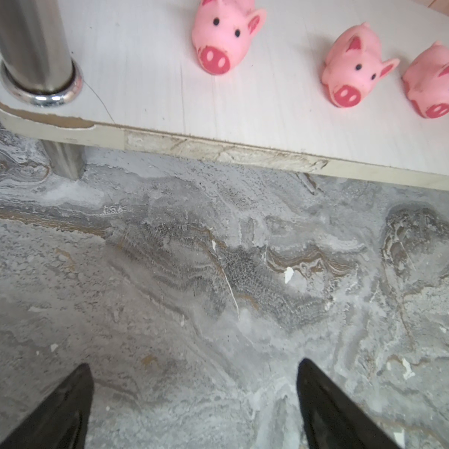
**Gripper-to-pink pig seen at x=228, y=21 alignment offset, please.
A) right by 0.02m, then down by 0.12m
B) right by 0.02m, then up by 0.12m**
B

